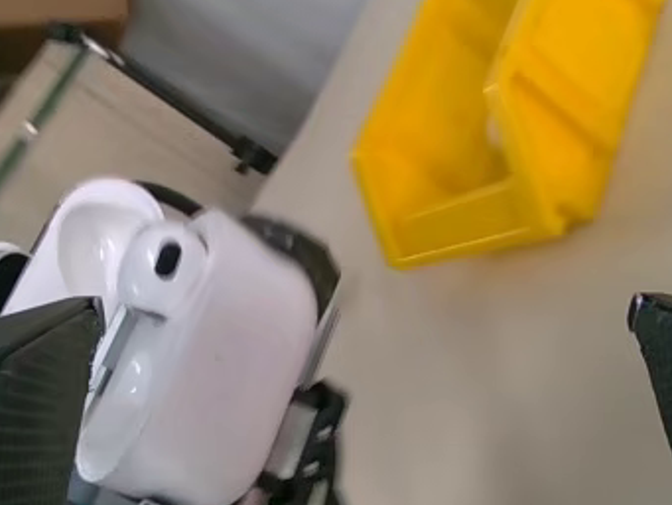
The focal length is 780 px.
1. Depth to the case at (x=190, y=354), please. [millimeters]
I'd estimate 167 millimeters.
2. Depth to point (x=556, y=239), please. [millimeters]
I'd estimate 371 millimeters.
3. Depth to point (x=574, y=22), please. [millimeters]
I'd estimate 349 millimeters.
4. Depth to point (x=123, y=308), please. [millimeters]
I'd estimate 171 millimeters.
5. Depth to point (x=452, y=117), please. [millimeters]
I'd estimate 435 millimeters.
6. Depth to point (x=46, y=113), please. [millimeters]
I'd estimate 1039 millimeters.
